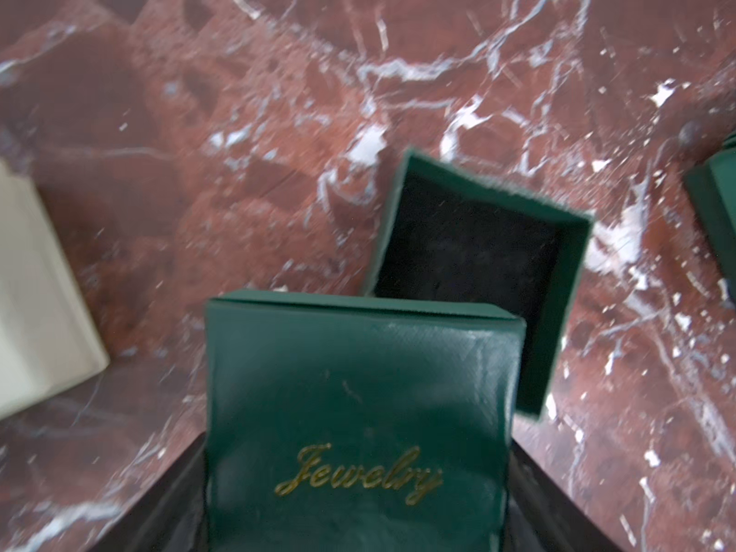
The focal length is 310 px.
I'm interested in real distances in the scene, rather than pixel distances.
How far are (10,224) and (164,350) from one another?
2.78 inches

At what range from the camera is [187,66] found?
14.3cm

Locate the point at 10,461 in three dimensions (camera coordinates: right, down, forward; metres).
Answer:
(-0.159, 0.077, 0.134)

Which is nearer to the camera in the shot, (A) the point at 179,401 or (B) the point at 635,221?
(A) the point at 179,401

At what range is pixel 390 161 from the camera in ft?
0.497

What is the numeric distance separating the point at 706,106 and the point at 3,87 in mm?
346

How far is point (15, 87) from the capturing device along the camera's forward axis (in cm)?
13.6

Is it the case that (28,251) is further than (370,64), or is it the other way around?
(370,64)

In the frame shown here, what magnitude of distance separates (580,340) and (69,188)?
0.832 feet

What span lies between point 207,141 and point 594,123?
19.3 centimetres

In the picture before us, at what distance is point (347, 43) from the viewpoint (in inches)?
5.91

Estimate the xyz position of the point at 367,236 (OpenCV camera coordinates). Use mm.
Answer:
(0, -18, 150)

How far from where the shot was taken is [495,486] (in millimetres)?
81

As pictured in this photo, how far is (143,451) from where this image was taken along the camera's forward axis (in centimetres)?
13.9

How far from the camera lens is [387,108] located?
15.2 centimetres

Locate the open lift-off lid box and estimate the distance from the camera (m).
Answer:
(565, 310), 0.126 m

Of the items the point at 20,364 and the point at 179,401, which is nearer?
the point at 20,364

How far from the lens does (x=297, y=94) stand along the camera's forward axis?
0.148 metres
